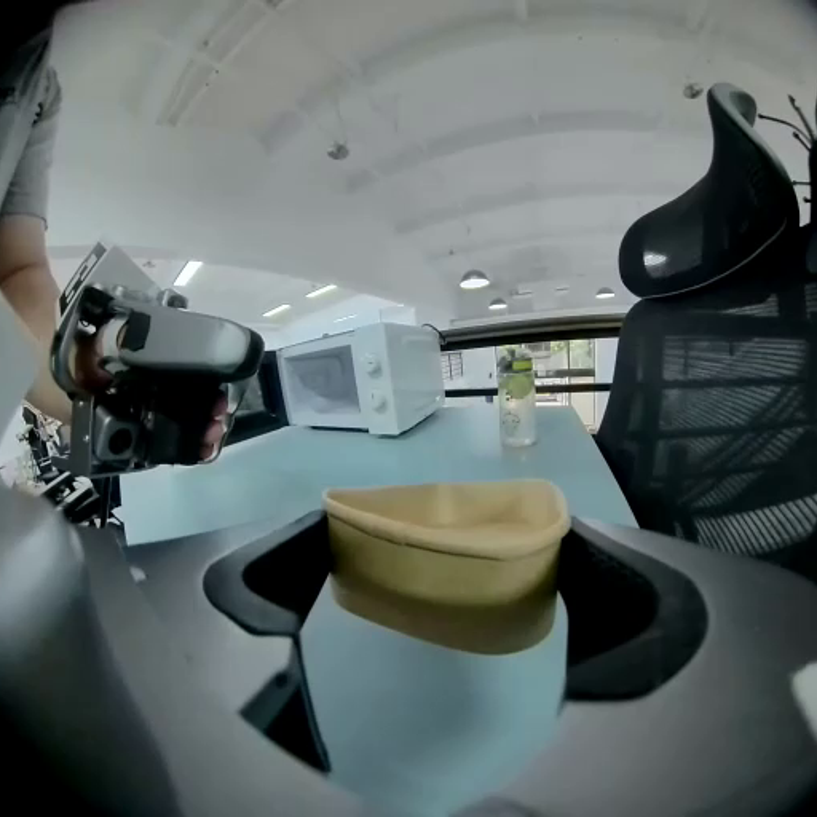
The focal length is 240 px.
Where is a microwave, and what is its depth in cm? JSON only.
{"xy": [372, 378], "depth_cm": 50.5}
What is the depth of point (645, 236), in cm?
27.2
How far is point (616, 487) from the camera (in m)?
0.26
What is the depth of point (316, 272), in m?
2.86
